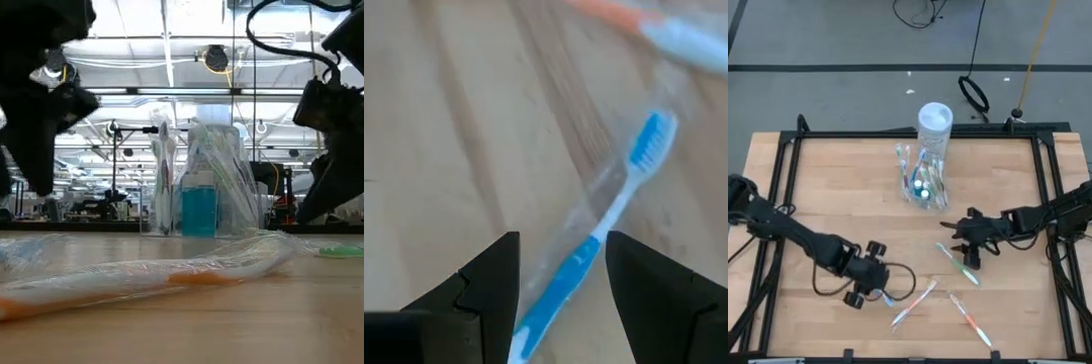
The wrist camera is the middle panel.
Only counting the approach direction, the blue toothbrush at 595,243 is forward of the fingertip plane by 3.8 centimetres.
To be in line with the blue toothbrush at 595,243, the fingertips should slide 1.9 centimetres to the right.
